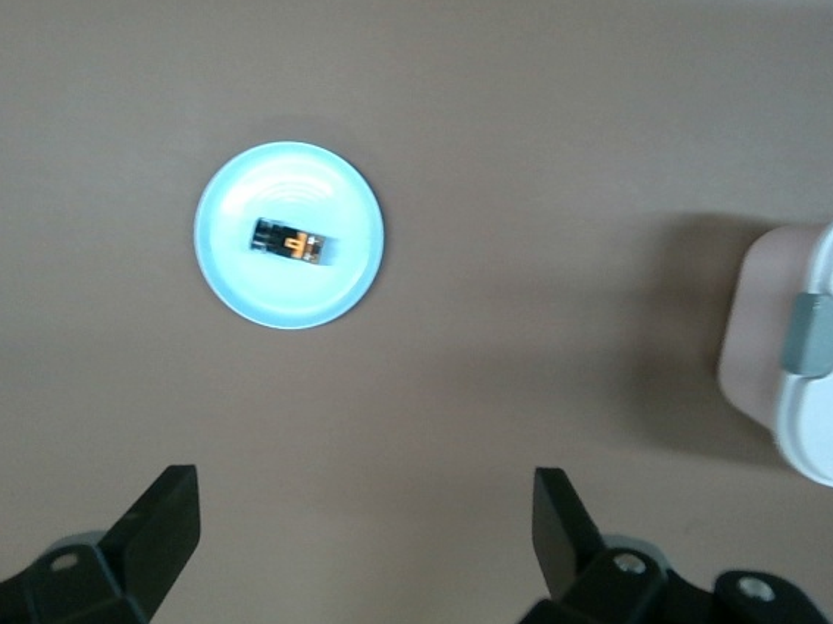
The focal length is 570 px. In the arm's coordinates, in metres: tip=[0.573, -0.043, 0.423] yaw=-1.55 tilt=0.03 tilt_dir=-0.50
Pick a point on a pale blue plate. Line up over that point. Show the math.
Pale blue plate: at (290, 182)
Where the gripper would land: (386, 317)
Error right in the image ~ -0.093 m
Error up in the image ~ 0.139 m
Image right, in the arm's axes = (cos(yaw), sin(yaw)) = (cos(-1.55), sin(-1.55)) = (0.021, -1.000)
Image up, in the arm's axes = (-sin(yaw), cos(yaw)) = (1.000, 0.021)
Move = error right * image right + error up * image up = -0.093 * (0.021, -1.000) + 0.139 * (1.000, 0.021) = (0.137, 0.096) m
New position = tip + move = (0.573, -0.043) + (0.137, 0.096) = (0.710, 0.053) m
Length of the move = sqrt(0.137**2 + 0.096**2) = 0.167 m
Lined up already (within 0.02 m)? 0.167 >= 0.02, so no
